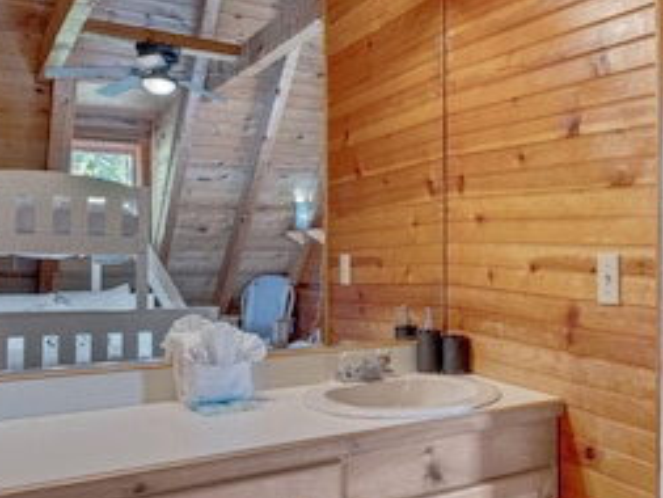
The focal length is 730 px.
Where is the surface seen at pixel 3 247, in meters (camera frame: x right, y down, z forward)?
(-0.68, 0.00, 1.82)

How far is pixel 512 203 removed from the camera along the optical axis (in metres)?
1.88

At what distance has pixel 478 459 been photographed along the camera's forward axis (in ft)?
5.34

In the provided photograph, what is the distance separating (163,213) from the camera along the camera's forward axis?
1.93 metres

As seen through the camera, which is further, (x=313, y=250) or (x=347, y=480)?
(x=313, y=250)

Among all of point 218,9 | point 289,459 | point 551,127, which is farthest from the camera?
point 218,9

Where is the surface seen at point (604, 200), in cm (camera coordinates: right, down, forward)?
(61, -11, 155)

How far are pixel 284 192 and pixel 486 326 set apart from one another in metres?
0.68

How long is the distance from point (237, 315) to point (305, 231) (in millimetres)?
310

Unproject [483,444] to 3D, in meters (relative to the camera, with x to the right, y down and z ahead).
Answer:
(0.35, 0.44, 1.63)

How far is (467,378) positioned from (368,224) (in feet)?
1.82

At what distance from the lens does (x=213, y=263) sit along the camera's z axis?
1974 mm

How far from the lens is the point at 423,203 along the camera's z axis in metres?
2.21

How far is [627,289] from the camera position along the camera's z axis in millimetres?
1483

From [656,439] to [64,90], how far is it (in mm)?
1555

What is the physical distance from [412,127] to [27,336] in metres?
1.13

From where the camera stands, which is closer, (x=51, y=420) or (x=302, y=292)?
(x=51, y=420)

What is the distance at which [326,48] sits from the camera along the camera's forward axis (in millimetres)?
2173

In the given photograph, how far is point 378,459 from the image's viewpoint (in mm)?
1537

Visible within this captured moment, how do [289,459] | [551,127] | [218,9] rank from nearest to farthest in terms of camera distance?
1. [289,459]
2. [551,127]
3. [218,9]

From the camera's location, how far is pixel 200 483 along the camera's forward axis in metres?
1.40

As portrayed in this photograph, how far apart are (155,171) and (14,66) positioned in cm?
36
